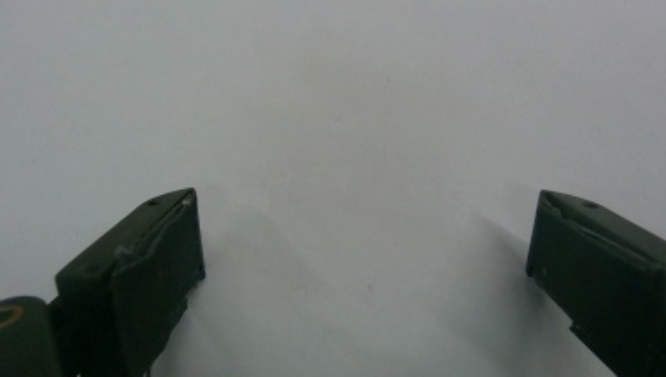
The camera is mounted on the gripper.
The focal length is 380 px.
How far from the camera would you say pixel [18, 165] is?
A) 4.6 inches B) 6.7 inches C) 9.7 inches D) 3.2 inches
A)
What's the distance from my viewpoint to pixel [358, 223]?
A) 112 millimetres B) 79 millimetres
A)
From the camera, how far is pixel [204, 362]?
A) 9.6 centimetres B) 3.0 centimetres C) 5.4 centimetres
A)
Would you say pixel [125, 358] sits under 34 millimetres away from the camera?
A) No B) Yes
A)
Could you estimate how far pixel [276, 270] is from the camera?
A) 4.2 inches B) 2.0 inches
A)
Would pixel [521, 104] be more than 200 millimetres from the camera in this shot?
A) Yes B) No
B)
